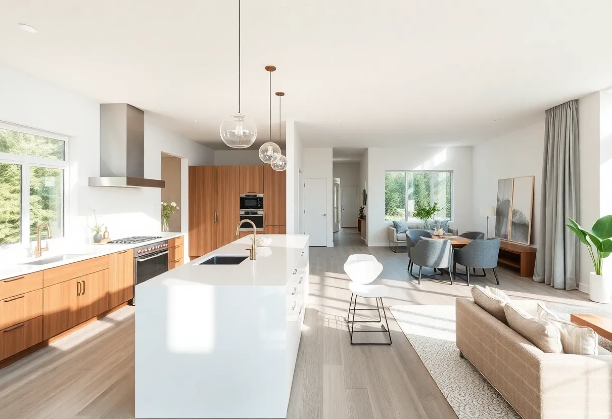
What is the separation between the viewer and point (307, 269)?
4696 mm

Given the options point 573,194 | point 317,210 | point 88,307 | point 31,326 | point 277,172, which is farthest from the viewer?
point 317,210

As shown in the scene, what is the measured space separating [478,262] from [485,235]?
3.70 m

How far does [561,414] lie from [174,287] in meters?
2.26

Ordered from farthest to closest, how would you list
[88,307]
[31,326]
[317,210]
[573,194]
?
[317,210] → [573,194] → [88,307] → [31,326]

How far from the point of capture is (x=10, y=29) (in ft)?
8.99

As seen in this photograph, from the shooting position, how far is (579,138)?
16.5ft

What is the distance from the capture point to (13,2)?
2409mm

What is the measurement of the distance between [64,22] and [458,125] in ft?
20.8

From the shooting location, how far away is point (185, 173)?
7748 millimetres

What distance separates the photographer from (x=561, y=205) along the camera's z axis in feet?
17.0

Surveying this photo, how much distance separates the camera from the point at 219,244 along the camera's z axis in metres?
7.72

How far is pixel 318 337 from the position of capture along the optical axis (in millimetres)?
3401

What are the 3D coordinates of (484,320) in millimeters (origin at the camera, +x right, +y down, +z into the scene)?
(1265, 783, 2398)

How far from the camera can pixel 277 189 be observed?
7.64 metres

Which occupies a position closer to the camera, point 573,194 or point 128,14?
point 128,14

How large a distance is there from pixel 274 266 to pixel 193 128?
4.86 m

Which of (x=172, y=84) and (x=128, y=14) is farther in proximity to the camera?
(x=172, y=84)

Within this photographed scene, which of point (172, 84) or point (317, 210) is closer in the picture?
point (172, 84)

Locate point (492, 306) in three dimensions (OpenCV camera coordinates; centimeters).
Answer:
(138, 71, 250)

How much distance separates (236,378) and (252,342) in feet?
0.81

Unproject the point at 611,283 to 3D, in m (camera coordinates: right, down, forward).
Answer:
(4.25, 1.03, 4.71)

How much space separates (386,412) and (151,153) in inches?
216
